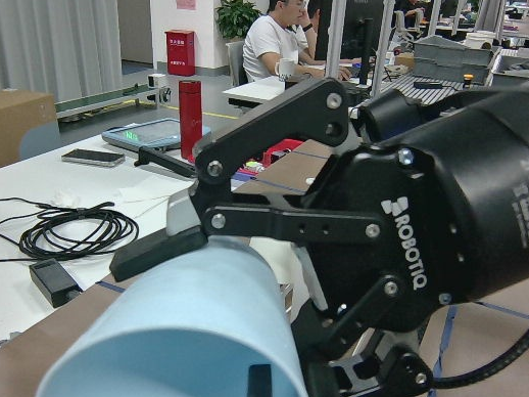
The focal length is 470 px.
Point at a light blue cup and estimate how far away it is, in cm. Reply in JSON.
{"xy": [159, 366], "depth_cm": 19.2}
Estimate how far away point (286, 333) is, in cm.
15.8
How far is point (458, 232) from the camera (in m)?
0.168
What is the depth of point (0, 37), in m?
3.325
